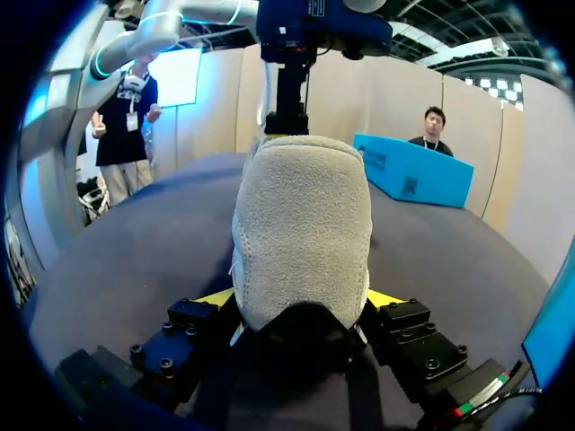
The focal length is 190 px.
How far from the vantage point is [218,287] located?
149mm

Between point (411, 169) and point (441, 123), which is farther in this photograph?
point (441, 123)

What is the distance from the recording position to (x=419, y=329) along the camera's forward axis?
0.065 meters

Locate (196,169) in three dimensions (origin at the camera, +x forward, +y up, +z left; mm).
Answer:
(533, 168, 337)

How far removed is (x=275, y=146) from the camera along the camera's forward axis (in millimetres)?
83

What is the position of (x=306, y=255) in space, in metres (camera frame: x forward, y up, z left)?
(0.079, -0.015, -0.003)

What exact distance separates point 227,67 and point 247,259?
221.4 centimetres

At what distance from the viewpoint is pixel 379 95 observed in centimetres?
144.5

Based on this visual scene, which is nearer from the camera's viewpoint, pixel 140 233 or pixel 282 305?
pixel 282 305

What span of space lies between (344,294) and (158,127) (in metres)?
2.235

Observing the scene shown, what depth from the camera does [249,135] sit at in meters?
1.744

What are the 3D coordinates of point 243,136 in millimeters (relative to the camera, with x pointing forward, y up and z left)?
(1769, 871, 585)

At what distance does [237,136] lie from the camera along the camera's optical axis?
1.792 m

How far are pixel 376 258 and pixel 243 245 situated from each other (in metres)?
0.175

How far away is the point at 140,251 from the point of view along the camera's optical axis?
16.8 centimetres

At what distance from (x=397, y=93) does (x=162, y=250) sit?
2.094m

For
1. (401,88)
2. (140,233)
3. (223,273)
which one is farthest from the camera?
(401,88)

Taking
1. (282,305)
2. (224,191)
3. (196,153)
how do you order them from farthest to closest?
(196,153) → (224,191) → (282,305)

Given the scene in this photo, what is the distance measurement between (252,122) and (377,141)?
157.4 centimetres

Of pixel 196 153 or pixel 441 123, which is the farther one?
pixel 196 153

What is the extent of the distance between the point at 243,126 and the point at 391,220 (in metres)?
1.882

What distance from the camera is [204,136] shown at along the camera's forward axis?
5.512 feet

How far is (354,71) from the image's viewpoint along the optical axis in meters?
1.327
